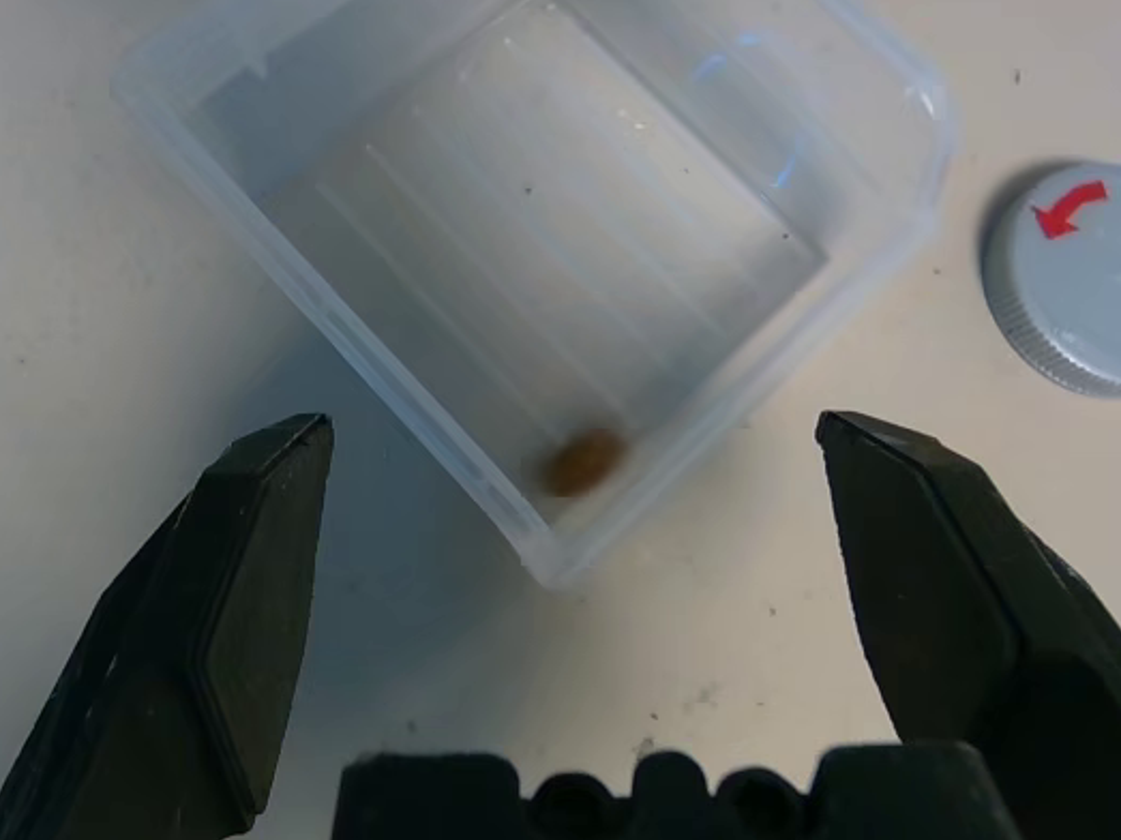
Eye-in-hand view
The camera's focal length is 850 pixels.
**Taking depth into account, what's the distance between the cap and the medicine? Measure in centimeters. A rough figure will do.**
11

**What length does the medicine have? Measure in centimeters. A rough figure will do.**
2

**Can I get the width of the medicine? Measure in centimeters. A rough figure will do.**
1

